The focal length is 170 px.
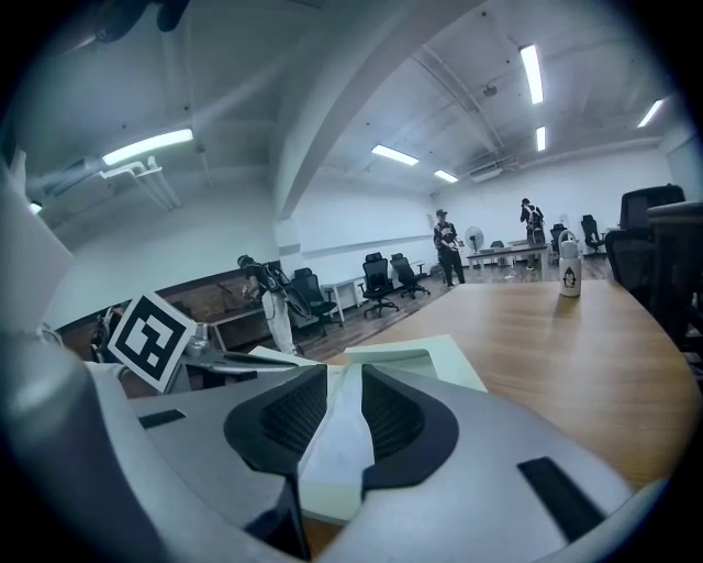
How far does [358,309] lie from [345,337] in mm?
1186

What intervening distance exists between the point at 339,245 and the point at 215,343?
9.860 ft

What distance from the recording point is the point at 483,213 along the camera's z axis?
408.9 cm

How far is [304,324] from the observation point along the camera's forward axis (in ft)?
9.98

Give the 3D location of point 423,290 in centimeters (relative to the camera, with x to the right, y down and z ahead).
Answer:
(167.1, 18.8, 352.1)

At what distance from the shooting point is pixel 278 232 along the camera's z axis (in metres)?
2.67

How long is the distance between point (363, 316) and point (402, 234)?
2.73m

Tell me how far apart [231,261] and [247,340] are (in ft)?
4.64

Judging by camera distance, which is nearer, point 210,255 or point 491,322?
point 491,322

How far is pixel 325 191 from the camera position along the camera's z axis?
3308 millimetres

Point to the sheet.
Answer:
[336,440]

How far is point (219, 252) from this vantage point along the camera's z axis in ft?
7.69

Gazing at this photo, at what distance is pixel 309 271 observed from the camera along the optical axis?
9.532 ft

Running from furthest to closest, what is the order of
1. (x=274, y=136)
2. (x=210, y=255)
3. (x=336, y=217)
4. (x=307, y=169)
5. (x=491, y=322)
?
(x=336, y=217) → (x=210, y=255) → (x=274, y=136) → (x=307, y=169) → (x=491, y=322)

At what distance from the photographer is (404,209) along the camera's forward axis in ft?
14.90

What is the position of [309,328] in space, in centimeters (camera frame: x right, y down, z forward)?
(-73.4, 85.0, 297.4)

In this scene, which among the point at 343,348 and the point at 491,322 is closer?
the point at 491,322

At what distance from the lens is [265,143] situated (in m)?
2.00
